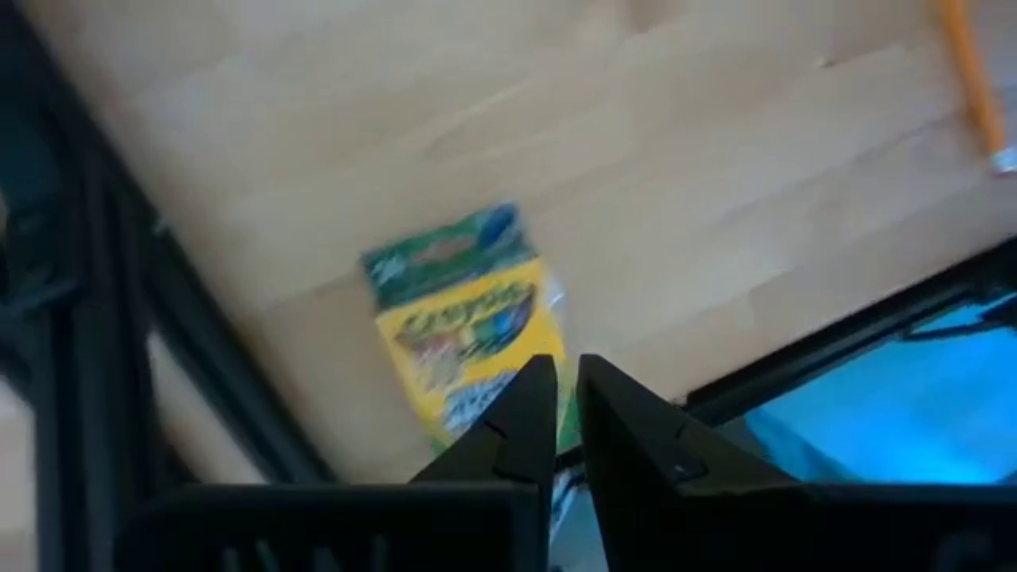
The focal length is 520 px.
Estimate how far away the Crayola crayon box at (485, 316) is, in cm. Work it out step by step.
Real size ≈ 7.4 cm
Edges: (391, 357), (554, 287)
Apparent size = √((554 - 391)² + (357 - 287)²) = 177 px
Depth = focal length × real size / apparent size = 520 × 7.4 / 177 = 21.7 cm
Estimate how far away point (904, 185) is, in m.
0.282
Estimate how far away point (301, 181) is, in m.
0.211
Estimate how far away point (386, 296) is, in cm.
22.6
